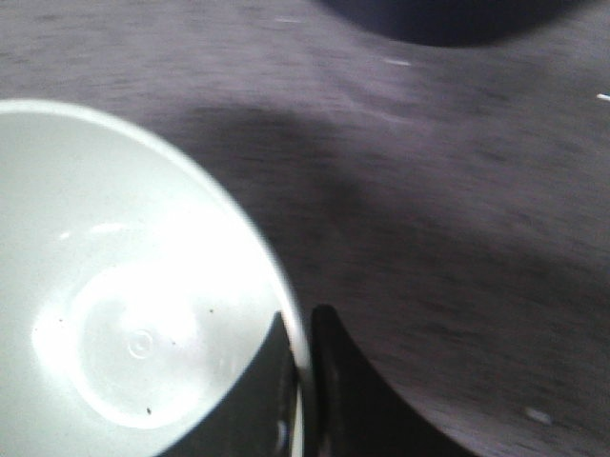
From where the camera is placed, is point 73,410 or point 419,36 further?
point 419,36

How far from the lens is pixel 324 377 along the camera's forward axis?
0.276 ft

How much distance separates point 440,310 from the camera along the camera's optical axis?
17.4cm

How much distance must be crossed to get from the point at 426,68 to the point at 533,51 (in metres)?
0.038

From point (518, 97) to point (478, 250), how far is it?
0.058 metres

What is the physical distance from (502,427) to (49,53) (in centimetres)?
23.4

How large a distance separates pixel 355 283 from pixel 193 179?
77 millimetres

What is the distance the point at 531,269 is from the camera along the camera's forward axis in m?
0.170

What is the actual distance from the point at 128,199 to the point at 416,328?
11.1 cm

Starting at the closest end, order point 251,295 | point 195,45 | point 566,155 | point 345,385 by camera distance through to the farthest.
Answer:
point 345,385 → point 251,295 → point 566,155 → point 195,45

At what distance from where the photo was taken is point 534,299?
16.9cm

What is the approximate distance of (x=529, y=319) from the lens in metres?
0.169

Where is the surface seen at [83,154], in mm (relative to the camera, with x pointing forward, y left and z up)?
(131, 60, 17)

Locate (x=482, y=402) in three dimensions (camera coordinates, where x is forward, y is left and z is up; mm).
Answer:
(170, -65, -67)

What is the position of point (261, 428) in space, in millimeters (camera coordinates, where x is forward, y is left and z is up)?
(67, 6, -30)

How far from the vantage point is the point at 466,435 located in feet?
0.561

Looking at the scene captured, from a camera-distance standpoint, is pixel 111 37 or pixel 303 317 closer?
pixel 303 317

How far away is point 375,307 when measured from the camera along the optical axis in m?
0.178

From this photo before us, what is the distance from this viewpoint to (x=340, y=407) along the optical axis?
7.3 centimetres

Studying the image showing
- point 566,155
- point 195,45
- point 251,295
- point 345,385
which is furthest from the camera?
point 195,45

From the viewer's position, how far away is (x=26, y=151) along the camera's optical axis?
0.421 ft

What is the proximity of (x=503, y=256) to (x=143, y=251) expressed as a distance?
4.95 inches

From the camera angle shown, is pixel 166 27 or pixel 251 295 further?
pixel 166 27
